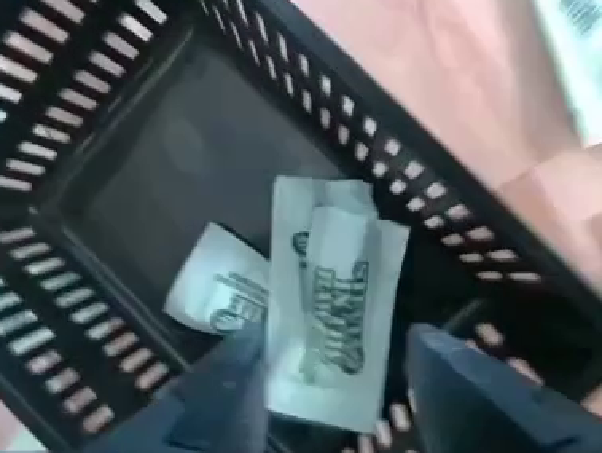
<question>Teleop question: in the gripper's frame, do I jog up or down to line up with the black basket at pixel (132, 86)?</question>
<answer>Move up.</answer>
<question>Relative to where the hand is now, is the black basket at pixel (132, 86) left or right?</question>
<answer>Left, as far as I can tell.</answer>
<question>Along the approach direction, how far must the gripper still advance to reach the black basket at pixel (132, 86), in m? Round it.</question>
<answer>About 0.08 m along the axis.</answer>
